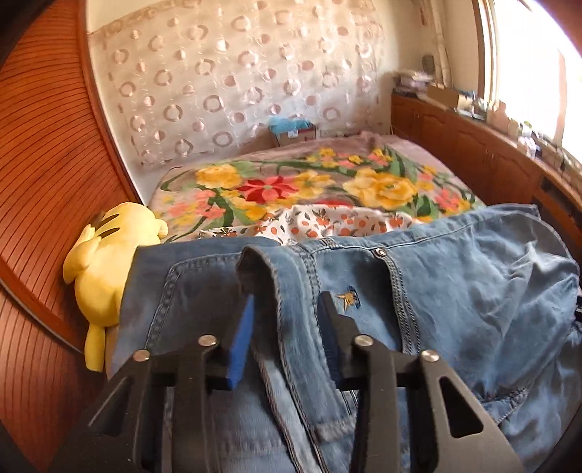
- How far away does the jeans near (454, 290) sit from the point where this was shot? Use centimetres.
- 16.8 centimetres
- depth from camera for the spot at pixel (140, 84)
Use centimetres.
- 109.2 centimetres
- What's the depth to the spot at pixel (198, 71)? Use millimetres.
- 1193 millimetres
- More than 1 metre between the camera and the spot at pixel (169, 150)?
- Yes
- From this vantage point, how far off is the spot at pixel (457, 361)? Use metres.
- 0.123 metres
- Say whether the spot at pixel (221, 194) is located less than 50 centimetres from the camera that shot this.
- No
